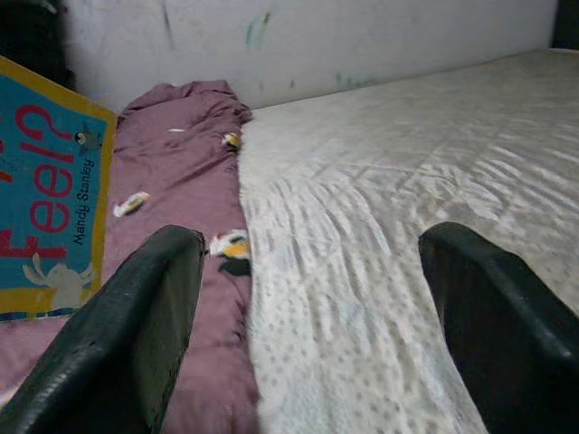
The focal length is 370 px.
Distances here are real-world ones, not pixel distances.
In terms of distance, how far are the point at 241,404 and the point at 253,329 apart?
12.5 cm

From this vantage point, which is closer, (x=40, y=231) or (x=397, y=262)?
(x=40, y=231)

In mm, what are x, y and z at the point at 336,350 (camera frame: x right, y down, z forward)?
(51, 152, 402)

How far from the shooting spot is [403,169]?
0.75m

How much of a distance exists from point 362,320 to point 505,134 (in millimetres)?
622

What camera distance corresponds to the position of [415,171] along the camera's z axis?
0.73m

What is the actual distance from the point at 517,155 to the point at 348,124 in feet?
1.51

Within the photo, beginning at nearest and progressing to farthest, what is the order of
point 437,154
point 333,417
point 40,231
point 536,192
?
point 40,231, point 333,417, point 536,192, point 437,154

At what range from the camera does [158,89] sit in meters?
1.29

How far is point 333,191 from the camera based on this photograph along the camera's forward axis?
722mm

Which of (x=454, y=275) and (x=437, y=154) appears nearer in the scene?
(x=454, y=275)

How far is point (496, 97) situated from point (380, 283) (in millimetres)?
842

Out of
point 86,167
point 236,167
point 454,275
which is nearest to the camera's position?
point 454,275

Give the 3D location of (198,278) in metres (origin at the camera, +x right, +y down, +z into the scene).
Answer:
(-0.025, 0.018, 0.100)

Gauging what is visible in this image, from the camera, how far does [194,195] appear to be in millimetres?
763

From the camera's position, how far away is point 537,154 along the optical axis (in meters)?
0.71

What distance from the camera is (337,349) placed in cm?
40.4

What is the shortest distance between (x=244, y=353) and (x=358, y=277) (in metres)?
0.18

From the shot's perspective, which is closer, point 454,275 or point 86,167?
point 454,275

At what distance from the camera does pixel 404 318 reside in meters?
0.42

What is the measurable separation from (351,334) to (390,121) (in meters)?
0.73

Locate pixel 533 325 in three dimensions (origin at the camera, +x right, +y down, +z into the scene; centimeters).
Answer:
(4.1, 1.9, 6.1)

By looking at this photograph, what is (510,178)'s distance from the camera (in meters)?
0.65
